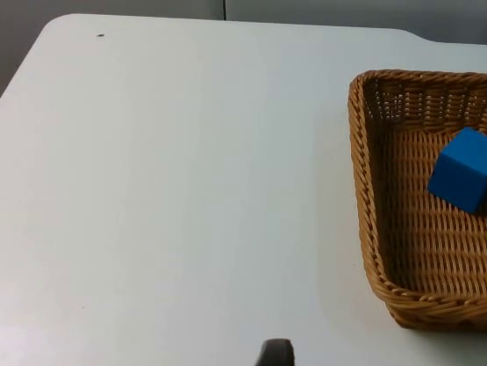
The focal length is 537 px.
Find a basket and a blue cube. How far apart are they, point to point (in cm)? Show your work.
Basket: pixel (364, 203), depth: about 45.2 cm
Blue cube: pixel (470, 169), depth: about 48.7 cm
Offset across the image: about 10.4 cm
Depth offset = 48.7 - 45.2 = 3.5 cm
Straight-line distance = sqrt(offset across the image^2 + depth offset^2) = sqrt(10.4^2 + 3.5^2) = 11.0 cm
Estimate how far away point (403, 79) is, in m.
0.576
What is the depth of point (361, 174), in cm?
47.6
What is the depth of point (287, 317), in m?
0.451
